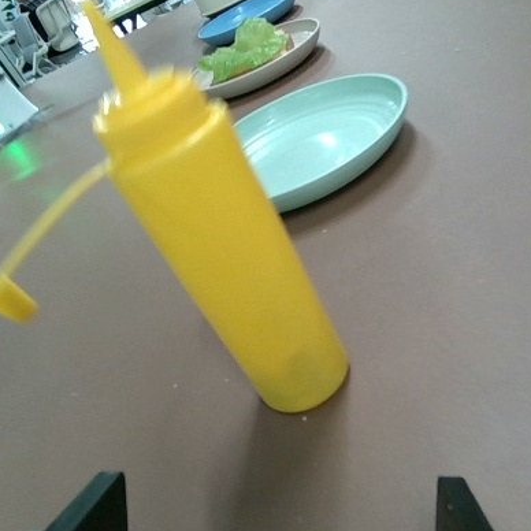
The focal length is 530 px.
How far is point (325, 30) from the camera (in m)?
0.753
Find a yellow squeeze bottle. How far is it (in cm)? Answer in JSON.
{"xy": [188, 182], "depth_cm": 17.0}
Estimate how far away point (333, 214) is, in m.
0.370
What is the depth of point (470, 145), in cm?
36.9
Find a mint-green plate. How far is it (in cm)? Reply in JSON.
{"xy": [312, 140], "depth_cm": 46.1}
